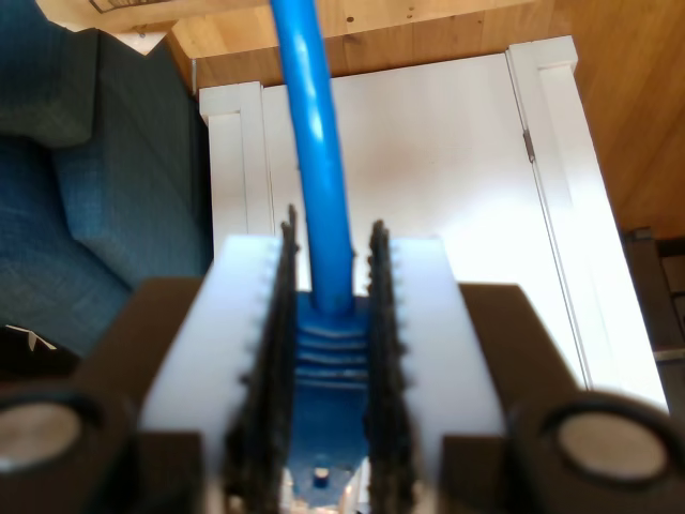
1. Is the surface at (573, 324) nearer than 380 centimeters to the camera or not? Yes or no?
Yes
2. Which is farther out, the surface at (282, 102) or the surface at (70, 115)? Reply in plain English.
That's the surface at (282, 102).
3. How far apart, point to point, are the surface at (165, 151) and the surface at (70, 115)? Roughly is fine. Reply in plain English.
They're about 50 centimeters apart.
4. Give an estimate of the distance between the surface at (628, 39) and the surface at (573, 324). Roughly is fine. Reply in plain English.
Estimated: 98 centimeters.
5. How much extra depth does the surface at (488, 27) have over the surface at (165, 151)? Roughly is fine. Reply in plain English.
The surface at (488, 27) sits 47 centimeters further back.
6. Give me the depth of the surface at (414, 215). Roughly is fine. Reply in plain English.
The camera is 189 centimeters from the surface at (414, 215).
